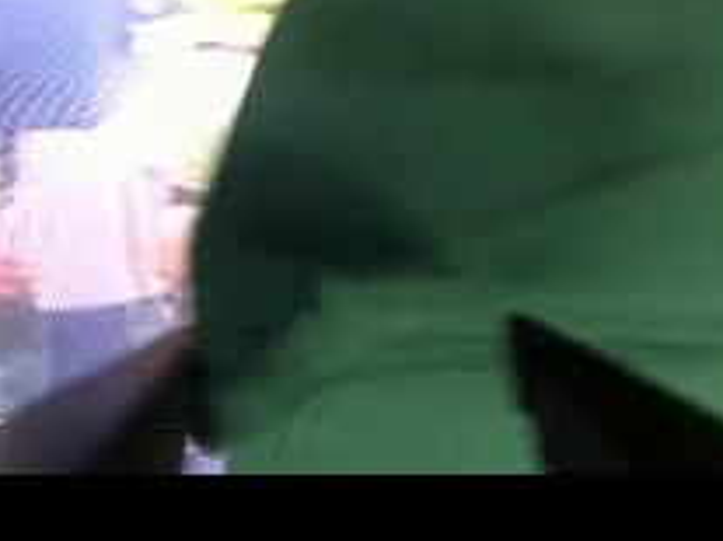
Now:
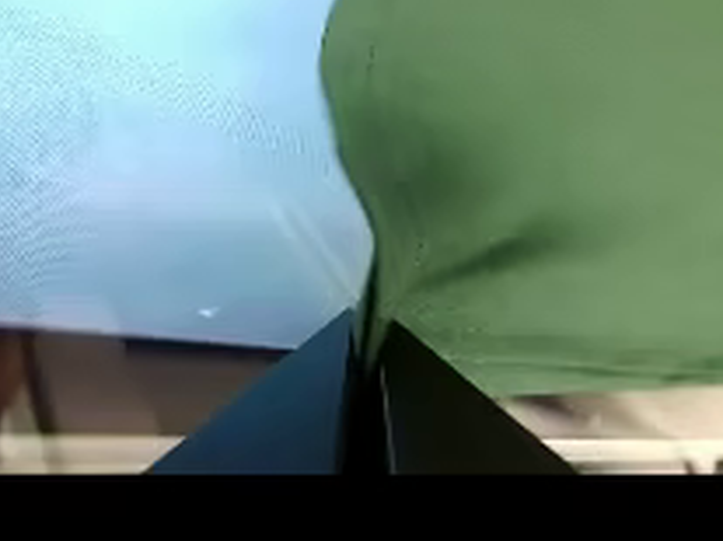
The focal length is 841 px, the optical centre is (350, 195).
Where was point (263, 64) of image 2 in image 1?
out of view
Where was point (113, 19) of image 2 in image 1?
out of view
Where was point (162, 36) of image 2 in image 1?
out of view
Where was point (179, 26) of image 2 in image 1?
out of view
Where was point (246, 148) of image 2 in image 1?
out of view
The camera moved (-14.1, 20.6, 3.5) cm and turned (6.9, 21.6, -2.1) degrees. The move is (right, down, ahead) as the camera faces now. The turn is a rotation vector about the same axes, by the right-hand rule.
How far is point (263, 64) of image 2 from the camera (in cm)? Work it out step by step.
In image 1: out of view, so can't triangulate
Depth by eye: about 17.8 cm
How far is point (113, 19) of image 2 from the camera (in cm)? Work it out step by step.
In image 1: out of view, so can't triangulate
Depth by eye: about 15.8 cm
